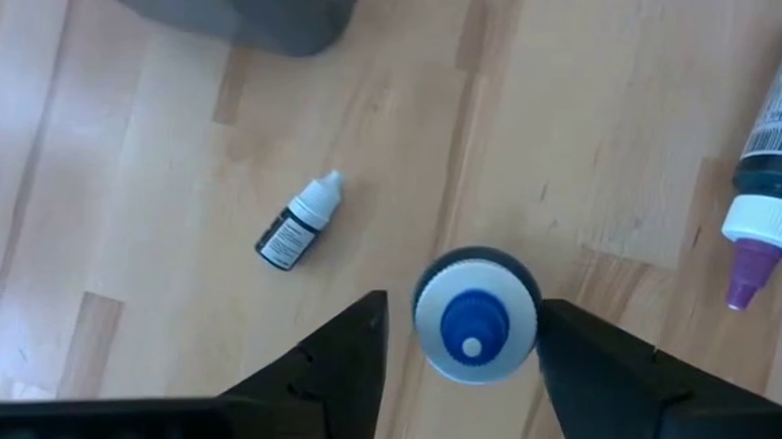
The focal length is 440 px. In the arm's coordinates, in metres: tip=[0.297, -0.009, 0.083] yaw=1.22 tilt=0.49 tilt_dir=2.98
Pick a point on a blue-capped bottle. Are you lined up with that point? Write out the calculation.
Blue-capped bottle: pixel (471, 317)
Spot straight below the gripper: (465, 312)
Error right in the picture ≈ 0.001 m
Error up in the picture ≈ -0.001 m
Picture right, in the arm's axes = (cos(yaw), sin(yaw)) = (cos(1.22), sin(1.22)) = (0.344, 0.939)
Picture up, in the arm's axes = (-sin(yaw), cos(yaw)) = (-0.939, 0.344)
Move = error right × picture right + error up × picture up = 0.001 × (0.344, 0.939) + (-0.001) × (-0.939, 0.344) = (0.001, 0.001) m
New position = tip + move = (0.297, -0.009) + (0.001, 0.001) = (0.298, -0.008) m
Length of the move = √(0.001² + 0.001²) = 0.001 m
Lined up (within 0.02 m)? 0.001 < 0.02, so yes
